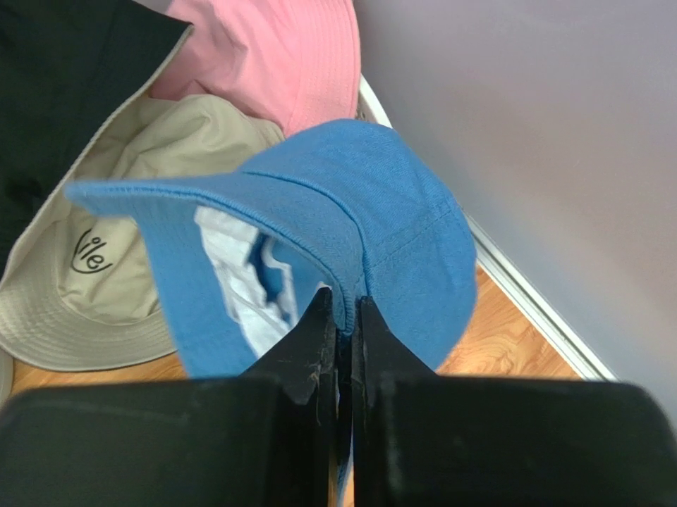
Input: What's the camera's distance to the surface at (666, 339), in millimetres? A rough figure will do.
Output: Around 382 mm.
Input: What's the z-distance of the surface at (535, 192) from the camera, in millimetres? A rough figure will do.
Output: Around 399 mm.
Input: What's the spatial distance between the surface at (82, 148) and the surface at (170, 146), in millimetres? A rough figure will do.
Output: Around 86 mm.
